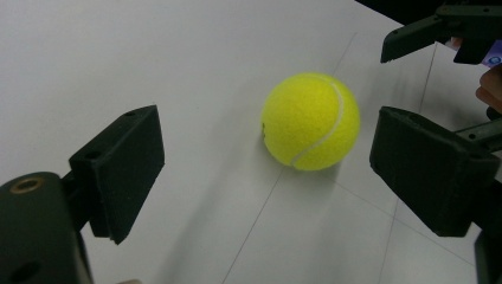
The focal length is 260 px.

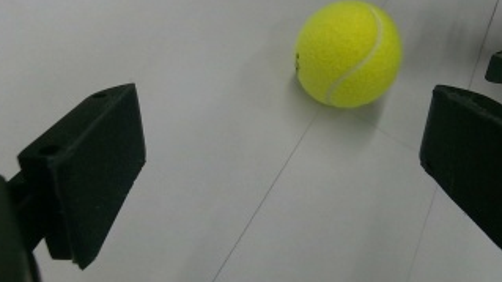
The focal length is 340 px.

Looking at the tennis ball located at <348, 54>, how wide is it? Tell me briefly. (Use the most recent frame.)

My estimate is 6.2 centimeters.

